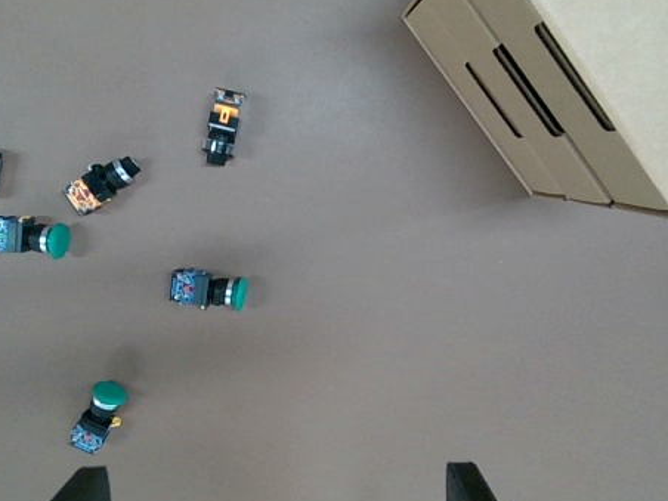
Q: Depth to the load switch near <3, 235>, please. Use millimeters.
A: about 581 mm
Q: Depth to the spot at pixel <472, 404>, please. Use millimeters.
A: about 685 mm
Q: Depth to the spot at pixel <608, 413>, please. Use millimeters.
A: about 700 mm
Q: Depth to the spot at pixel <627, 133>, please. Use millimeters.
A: about 389 mm
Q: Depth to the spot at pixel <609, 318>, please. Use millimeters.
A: about 680 mm
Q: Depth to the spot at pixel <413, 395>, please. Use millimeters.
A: about 677 mm
